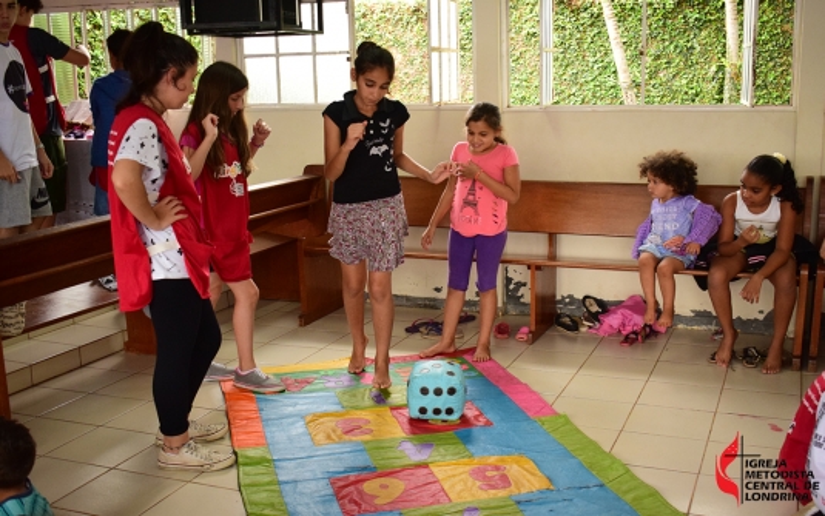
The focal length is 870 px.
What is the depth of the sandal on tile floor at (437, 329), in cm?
514.6
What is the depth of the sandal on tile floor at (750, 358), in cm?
448.8
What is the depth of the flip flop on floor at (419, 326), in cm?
525.0
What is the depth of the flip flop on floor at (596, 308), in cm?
529.5
